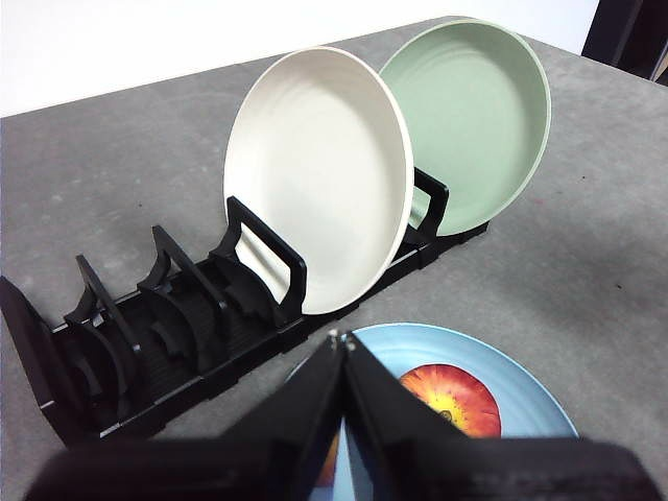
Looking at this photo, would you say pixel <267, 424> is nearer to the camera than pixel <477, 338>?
yes
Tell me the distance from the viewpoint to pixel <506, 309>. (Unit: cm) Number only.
41.8
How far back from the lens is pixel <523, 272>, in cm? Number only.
45.4
